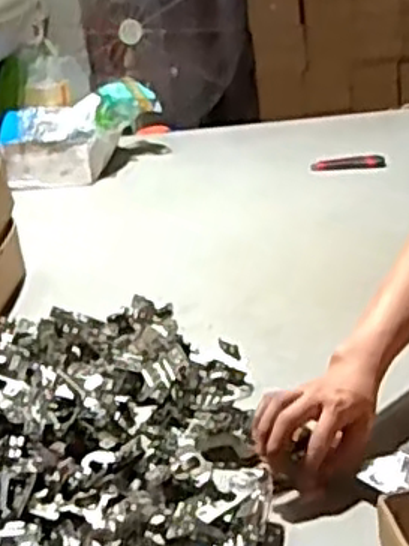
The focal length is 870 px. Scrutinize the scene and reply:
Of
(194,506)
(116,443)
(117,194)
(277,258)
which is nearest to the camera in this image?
(194,506)

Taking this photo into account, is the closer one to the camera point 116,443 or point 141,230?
point 116,443

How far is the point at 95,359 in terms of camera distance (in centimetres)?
104.9

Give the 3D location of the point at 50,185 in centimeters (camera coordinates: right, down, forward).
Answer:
(-33.2, -18.8, 190.2)

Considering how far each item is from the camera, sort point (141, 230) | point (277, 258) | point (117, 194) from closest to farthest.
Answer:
point (277, 258) → point (141, 230) → point (117, 194)

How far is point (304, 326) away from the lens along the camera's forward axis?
1.17 m

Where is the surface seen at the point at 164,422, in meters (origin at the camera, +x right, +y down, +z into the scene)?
(-0.046, 0.168, 0.978)

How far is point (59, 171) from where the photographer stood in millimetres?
1856

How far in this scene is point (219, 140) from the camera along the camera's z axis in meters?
2.07

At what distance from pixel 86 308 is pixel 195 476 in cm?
52.7

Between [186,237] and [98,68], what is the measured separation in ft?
4.39

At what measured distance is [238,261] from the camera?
4.651 ft

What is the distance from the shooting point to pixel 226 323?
1193mm

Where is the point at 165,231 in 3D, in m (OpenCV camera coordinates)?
(-0.071, -0.074, 1.599)

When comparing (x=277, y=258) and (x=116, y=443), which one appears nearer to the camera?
(x=116, y=443)

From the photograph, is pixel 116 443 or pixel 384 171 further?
pixel 384 171

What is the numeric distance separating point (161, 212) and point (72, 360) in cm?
71.8

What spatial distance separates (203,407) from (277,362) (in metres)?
0.14

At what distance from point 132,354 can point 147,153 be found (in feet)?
3.50

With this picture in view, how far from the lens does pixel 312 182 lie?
5.737ft

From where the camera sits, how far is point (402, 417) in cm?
90.8

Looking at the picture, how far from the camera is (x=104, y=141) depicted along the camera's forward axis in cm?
189.9

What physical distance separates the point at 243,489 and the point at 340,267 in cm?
60.8
